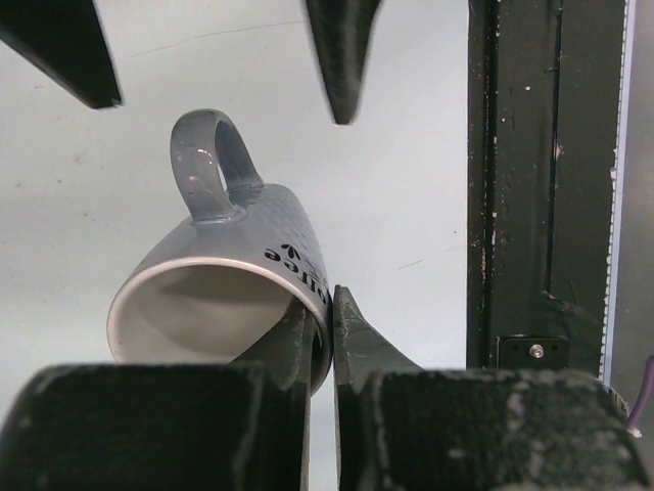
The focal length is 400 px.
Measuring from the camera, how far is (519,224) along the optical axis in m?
0.416

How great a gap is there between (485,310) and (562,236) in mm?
109

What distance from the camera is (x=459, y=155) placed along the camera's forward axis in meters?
0.414

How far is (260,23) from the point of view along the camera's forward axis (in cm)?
41.1

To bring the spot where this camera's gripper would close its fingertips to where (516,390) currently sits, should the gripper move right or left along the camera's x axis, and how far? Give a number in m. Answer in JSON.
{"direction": "right", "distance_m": 0.018}

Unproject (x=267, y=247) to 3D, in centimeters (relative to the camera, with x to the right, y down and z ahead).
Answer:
(-1.9, 0.0, 11.9)

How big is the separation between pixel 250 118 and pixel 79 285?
28.2cm

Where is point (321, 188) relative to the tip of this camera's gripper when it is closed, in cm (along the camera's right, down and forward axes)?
(-0.8, -8.2, 28.0)

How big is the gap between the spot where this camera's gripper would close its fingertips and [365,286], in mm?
293

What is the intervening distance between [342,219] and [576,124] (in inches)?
10.00

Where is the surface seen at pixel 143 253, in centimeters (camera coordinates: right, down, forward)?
(-21.4, 0.5, 45.5)

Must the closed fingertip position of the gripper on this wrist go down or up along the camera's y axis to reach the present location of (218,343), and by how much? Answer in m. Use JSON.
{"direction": "down", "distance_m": 0.020}

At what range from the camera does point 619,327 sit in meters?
0.421

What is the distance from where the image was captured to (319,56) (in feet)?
0.342

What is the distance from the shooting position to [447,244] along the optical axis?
42.6cm

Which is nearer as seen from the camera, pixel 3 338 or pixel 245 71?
pixel 245 71

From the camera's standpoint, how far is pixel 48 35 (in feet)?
0.408

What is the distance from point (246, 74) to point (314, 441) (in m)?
0.422

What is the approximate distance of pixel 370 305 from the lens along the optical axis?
441 millimetres

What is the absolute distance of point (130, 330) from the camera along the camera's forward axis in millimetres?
129

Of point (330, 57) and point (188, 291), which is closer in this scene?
point (330, 57)

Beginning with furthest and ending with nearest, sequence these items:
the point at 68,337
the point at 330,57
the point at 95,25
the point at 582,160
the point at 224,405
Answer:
the point at 68,337 > the point at 582,160 > the point at 95,25 > the point at 330,57 > the point at 224,405

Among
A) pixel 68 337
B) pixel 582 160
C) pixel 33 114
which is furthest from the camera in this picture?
pixel 68 337

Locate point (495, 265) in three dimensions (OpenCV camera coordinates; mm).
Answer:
(175, 18, 424)

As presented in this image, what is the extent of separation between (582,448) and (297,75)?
435mm

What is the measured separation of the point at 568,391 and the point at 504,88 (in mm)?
434

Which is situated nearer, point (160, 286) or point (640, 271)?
point (160, 286)
